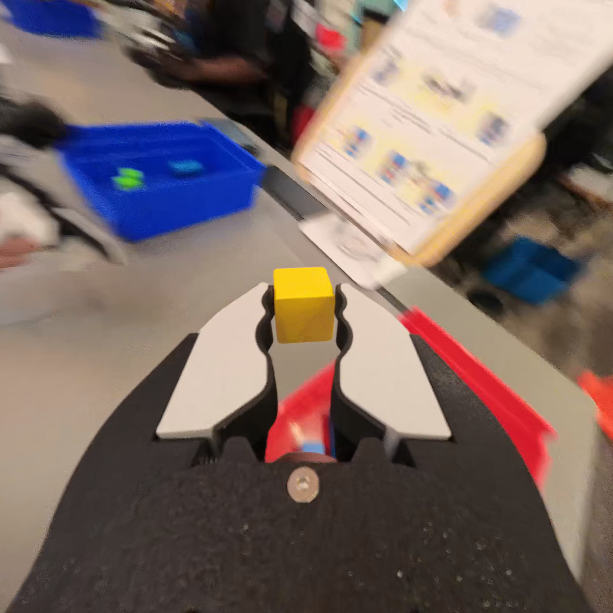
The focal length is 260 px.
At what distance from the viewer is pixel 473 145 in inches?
14.20

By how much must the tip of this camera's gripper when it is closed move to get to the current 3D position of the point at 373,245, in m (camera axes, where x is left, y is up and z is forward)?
(-0.158, 0.134, 0.463)

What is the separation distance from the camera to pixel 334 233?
61.1 cm

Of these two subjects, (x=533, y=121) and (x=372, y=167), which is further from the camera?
(x=372, y=167)

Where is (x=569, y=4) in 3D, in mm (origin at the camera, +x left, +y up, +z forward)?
(-323, 371, 316)

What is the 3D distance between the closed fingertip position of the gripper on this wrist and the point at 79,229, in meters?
0.31

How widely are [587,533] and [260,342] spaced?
1602 millimetres

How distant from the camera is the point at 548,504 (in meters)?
0.35

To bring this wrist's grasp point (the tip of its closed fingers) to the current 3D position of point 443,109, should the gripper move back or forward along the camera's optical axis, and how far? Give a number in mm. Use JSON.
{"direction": "forward", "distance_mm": 234}

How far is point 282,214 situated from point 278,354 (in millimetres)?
367

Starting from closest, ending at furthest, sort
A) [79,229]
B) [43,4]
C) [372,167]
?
[79,229]
[372,167]
[43,4]

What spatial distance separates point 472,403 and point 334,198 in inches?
17.34

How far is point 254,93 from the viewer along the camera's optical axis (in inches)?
50.27

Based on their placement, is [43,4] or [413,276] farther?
[43,4]

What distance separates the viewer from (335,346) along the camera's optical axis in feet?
1.39

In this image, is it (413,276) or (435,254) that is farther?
(413,276)

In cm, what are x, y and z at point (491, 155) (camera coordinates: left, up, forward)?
(-25.2, 20.6, 35.1)

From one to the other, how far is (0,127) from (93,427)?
319 millimetres

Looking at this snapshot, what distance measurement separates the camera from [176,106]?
0.88 meters

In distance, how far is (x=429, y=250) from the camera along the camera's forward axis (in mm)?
394

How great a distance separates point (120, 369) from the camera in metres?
0.32

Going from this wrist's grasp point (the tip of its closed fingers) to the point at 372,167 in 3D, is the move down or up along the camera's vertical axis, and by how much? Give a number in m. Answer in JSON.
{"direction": "up", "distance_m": 0.223}

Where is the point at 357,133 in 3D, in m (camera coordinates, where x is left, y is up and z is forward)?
(-0.088, 0.297, 0.443)

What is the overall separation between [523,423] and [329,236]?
471mm

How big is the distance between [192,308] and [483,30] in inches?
22.50

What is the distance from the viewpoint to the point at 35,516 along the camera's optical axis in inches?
9.15

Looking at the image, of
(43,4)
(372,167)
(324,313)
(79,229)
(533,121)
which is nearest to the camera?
(324,313)
